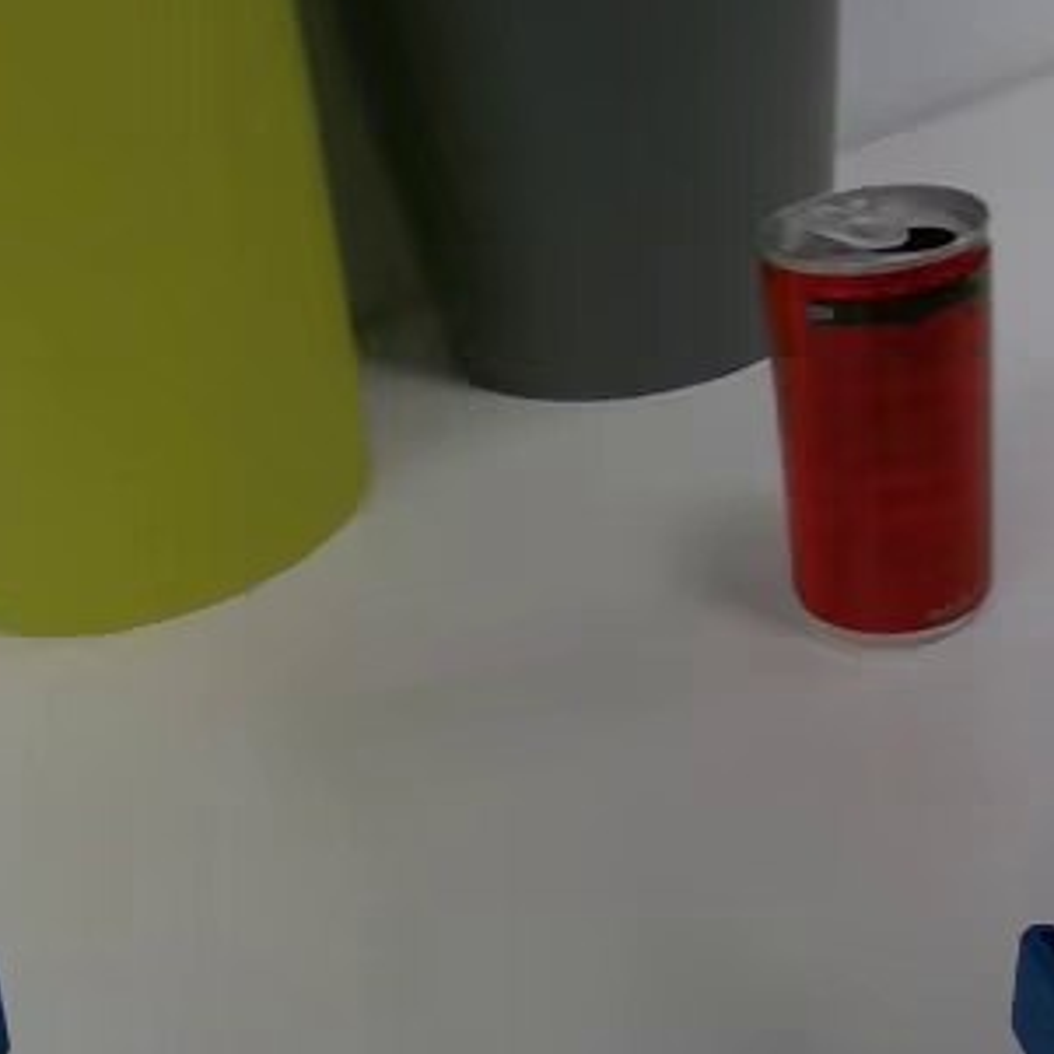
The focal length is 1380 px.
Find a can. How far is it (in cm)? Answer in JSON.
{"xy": [877, 327], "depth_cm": 30.5}
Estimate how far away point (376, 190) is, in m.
0.585
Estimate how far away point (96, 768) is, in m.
0.373
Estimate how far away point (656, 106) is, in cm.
44.5
